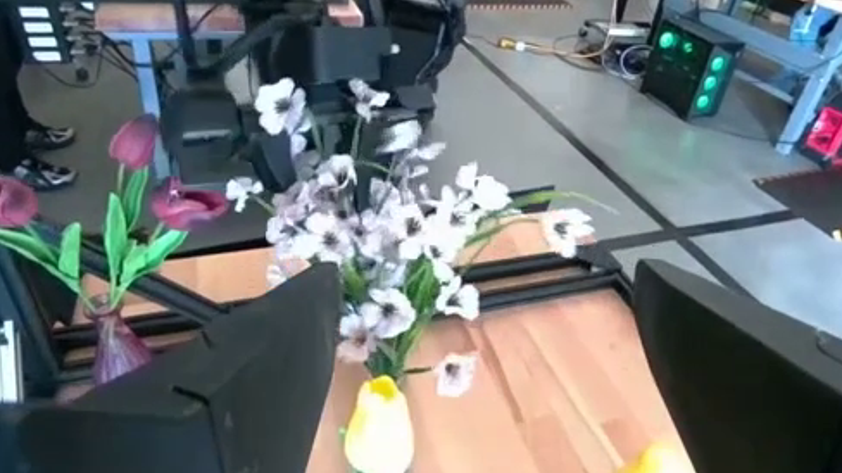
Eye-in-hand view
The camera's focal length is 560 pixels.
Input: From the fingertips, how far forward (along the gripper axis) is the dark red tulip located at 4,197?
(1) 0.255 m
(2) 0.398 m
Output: 1
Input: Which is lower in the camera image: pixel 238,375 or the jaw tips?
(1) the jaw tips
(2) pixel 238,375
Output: 2
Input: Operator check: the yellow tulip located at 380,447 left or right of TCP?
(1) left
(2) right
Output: 1
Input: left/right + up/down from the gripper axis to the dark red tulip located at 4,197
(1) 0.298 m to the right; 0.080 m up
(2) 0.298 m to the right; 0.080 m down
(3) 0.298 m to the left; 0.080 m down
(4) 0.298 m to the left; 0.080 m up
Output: 3
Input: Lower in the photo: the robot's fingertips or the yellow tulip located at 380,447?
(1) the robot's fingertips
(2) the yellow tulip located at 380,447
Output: 2
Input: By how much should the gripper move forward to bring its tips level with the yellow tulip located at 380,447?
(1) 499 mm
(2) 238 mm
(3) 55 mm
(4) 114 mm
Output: 4
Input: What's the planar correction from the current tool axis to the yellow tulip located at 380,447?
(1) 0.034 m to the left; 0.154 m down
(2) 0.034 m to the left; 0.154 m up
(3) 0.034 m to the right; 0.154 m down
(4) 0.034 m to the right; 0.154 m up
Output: 1
